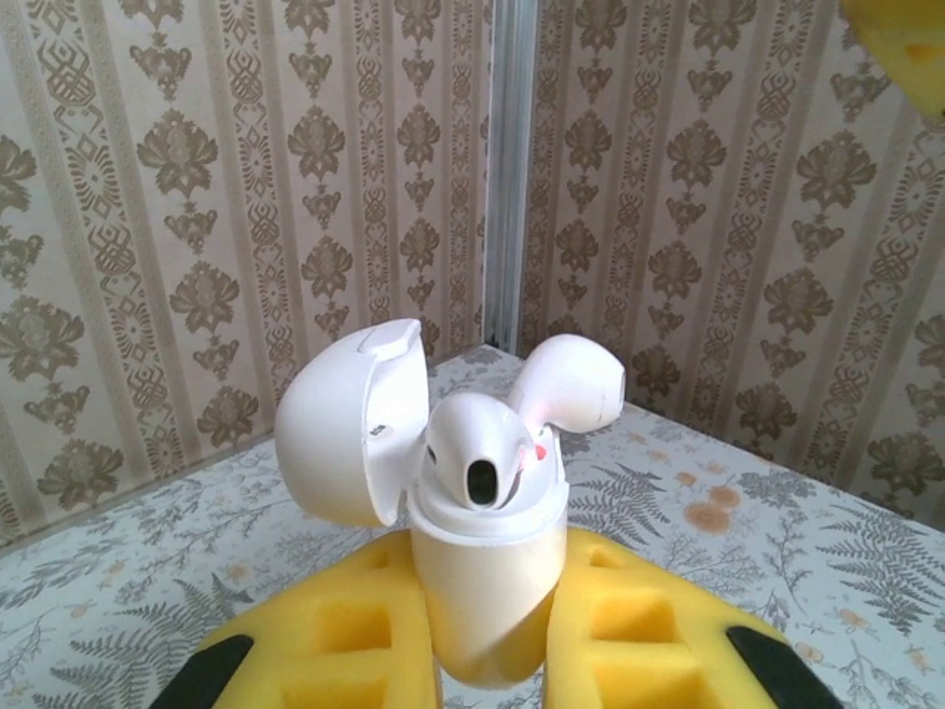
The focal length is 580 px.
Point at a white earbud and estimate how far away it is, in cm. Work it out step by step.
Location: (477, 439)
Opposite edges: (450, 495), (497, 399)
Apparent span = √((497 - 450)² + (495 - 399)²) = 107 px
Physical span ≈ 1.3 cm
Distance from the camera = focal length × physical span / apparent span = 580 × 1.3 / 107 = 7.0 cm
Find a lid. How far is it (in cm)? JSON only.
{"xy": [352, 414], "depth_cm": 6.5}
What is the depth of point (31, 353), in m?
0.472
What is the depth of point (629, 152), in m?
0.687
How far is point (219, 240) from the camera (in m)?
0.558
